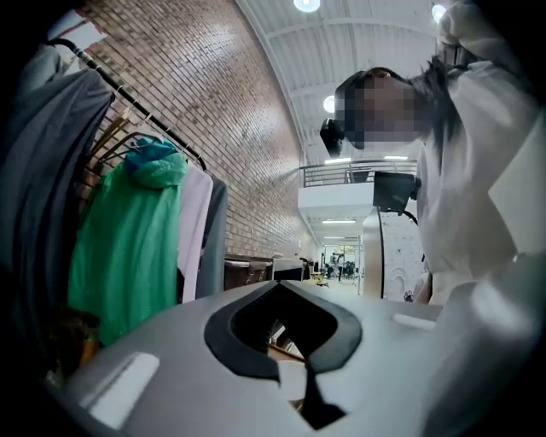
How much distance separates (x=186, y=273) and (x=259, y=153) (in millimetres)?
1718

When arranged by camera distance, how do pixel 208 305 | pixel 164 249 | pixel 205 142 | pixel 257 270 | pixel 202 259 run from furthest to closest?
1. pixel 205 142
2. pixel 257 270
3. pixel 202 259
4. pixel 164 249
5. pixel 208 305

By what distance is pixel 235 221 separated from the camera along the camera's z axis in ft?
3.910

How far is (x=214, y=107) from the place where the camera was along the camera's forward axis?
87.6cm

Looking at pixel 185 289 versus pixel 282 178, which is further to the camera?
pixel 282 178

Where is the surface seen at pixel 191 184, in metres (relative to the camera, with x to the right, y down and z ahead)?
(-0.255, -0.101, 0.348)

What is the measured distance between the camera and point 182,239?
29.3 centimetres

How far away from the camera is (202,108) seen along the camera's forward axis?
768 millimetres

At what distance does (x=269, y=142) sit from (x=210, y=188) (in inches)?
74.98

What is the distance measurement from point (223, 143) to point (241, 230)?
838mm

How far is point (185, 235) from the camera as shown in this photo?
30.0cm

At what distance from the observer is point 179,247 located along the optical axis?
28.3 cm

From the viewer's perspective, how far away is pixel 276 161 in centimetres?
219.4

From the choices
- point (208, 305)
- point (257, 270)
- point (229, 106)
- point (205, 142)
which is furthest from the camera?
point (229, 106)

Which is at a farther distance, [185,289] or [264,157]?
[264,157]

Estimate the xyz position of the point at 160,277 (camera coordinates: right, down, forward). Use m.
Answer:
(-0.261, 0.138, 0.222)

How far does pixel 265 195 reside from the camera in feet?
5.897

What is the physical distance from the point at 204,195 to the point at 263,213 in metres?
1.351

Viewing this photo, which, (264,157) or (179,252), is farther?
(264,157)

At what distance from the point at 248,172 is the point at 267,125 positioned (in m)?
1.114

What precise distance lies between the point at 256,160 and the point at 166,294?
163.5 cm

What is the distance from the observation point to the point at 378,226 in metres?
1.448

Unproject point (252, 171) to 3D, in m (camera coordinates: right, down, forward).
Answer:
(-0.266, -0.565, 1.497)
